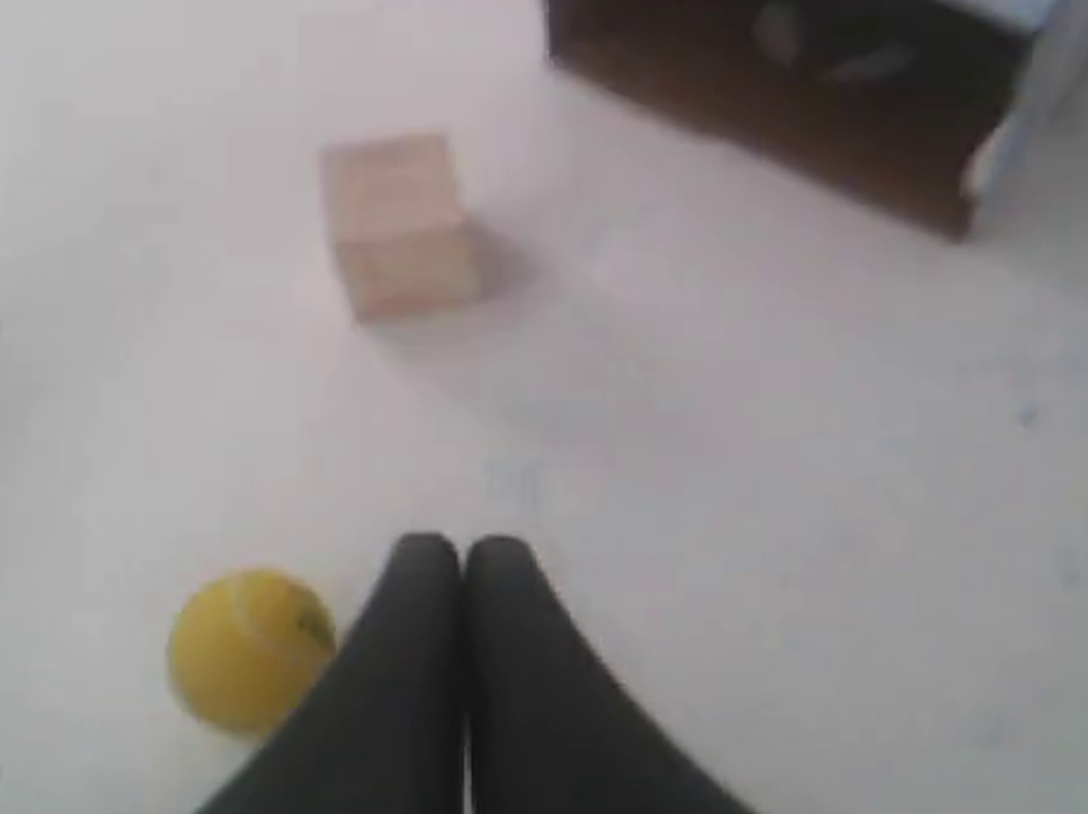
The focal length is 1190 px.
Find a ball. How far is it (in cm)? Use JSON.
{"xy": [245, 650], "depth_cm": 42.7}
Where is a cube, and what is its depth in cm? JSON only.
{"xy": [402, 225], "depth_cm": 51.1}
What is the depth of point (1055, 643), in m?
0.444
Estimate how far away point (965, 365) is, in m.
0.516
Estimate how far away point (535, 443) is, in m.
0.508
